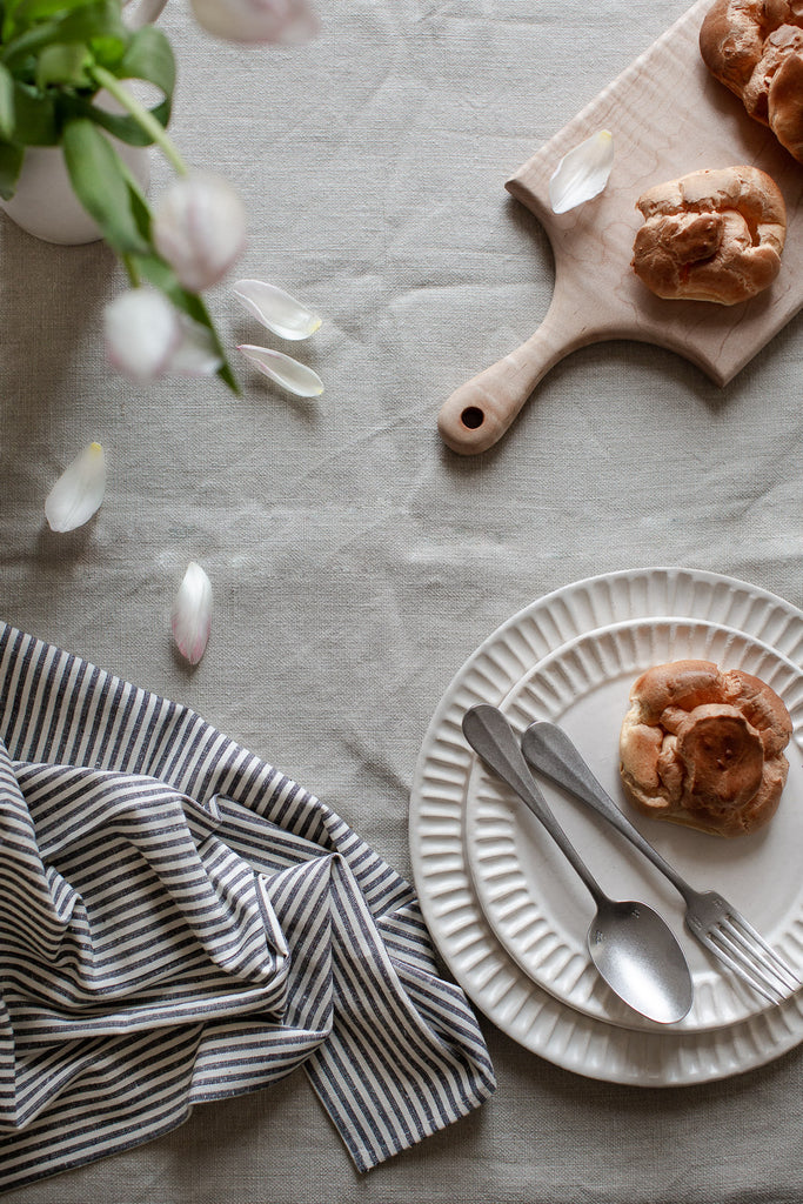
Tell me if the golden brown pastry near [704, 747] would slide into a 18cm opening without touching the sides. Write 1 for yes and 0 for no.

1

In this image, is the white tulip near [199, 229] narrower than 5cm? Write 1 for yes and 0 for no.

1

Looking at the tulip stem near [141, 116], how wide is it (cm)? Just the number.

0.6

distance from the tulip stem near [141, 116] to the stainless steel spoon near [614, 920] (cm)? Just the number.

46.7

